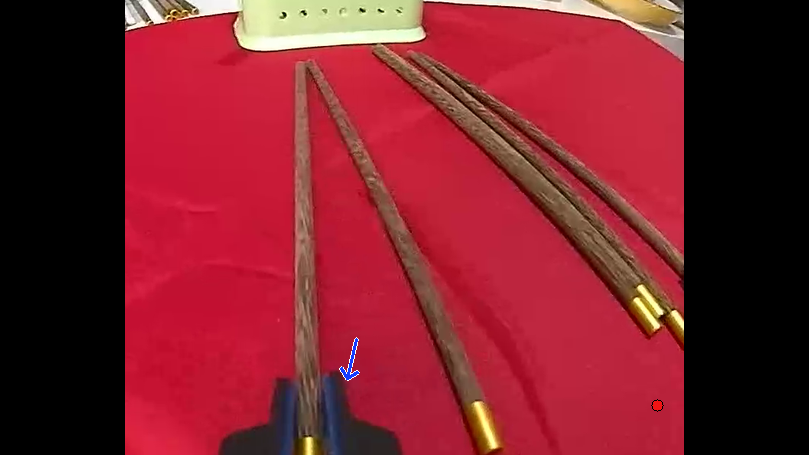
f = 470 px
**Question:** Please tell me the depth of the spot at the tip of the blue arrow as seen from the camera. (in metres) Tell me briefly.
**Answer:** 0.135 m, roughly.

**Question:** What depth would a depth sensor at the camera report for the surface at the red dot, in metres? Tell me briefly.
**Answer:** Approximately 0.144 m.

